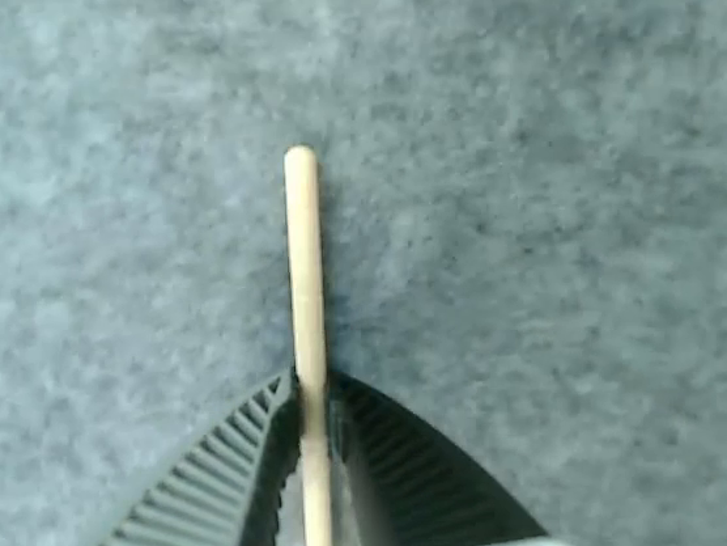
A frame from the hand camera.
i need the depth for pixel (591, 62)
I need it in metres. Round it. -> Approximately 0.11 metres.
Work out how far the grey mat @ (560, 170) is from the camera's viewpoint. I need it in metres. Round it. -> Approximately 0.11 metres.
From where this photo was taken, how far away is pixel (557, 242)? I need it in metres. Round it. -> Approximately 0.12 metres.
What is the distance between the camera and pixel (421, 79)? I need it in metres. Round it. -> Approximately 0.11 metres.
